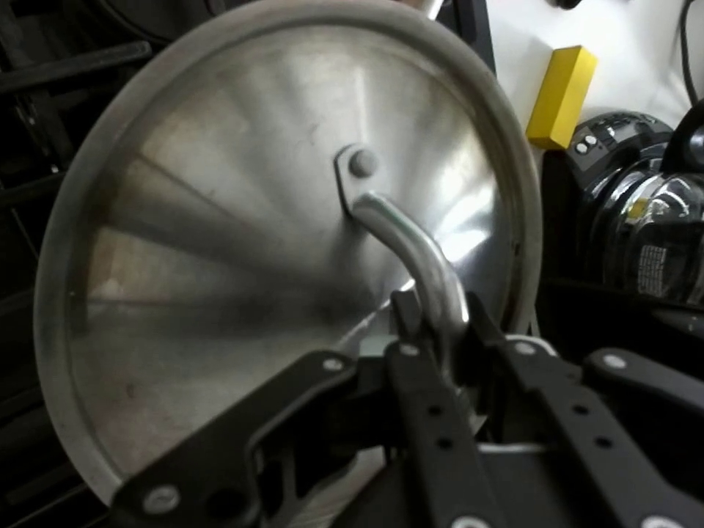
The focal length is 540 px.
If someone said the round steel lid is nearer the camera than the yellow block at (x=570, y=70), would they be wrong or right?
A) wrong
B) right
Answer: B) right
If a scanner swept across the photo starting from its left edge, which would it reach first, the round steel lid or the yellow block at (x=570, y=70)?
A) the yellow block
B) the round steel lid
Answer: B) the round steel lid
Asked which side of the yellow block at (x=570, y=70) the round steel lid is on, which answer would be the truth, right or left?
A) right
B) left
Answer: B) left
If a horizontal line sweeps down the photo from its top edge, which would it touch first, the round steel lid or the yellow block at (x=570, y=70)?
A) the round steel lid
B) the yellow block
Answer: B) the yellow block
Which would a lidar pulse from the camera bounce back from later: the round steel lid or the yellow block at (x=570, y=70)?
A) the yellow block
B) the round steel lid
Answer: A) the yellow block
Looking from the bottom of the picture upward, is the yellow block at (x=570, y=70) seen earlier than the round steel lid?
A) yes
B) no
Answer: B) no
